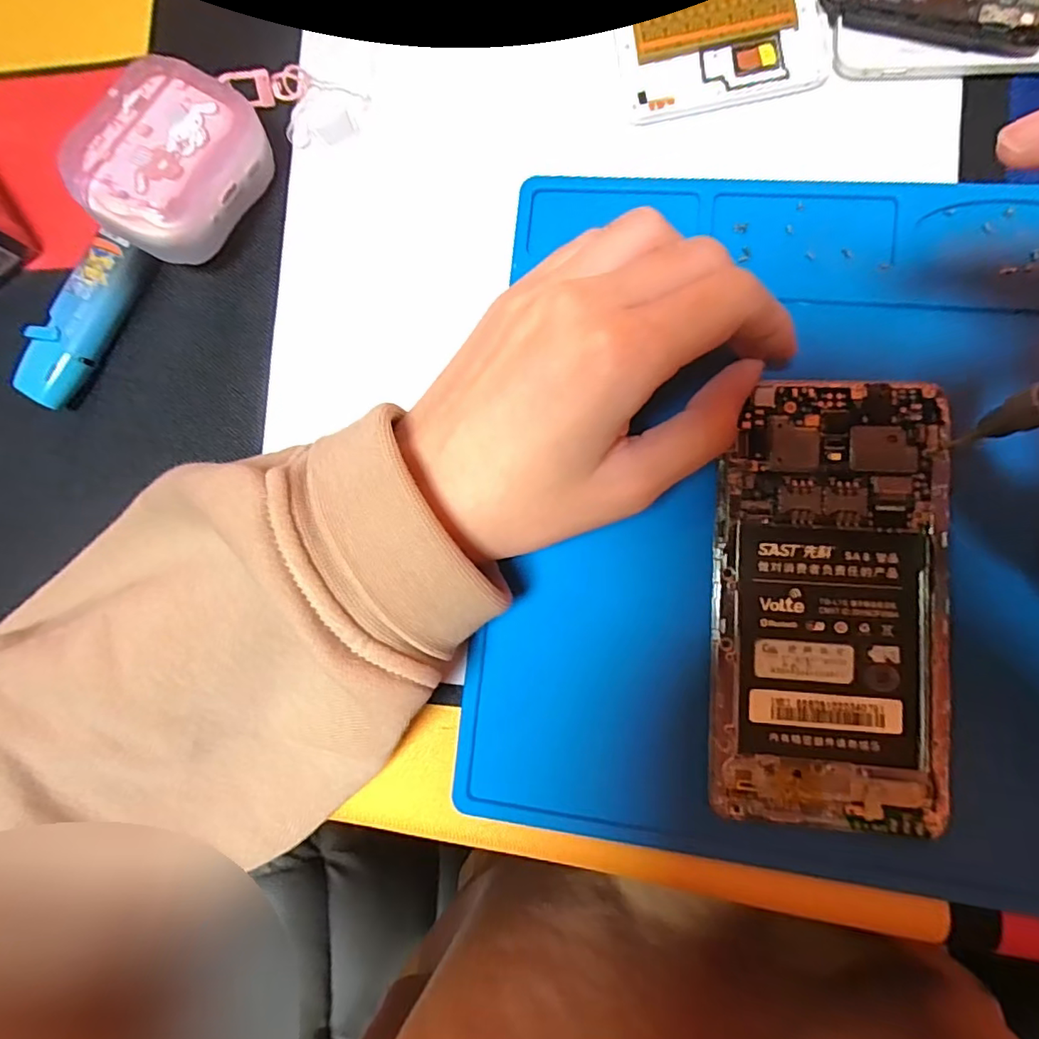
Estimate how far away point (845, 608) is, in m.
0.178
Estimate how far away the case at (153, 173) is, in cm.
20.5
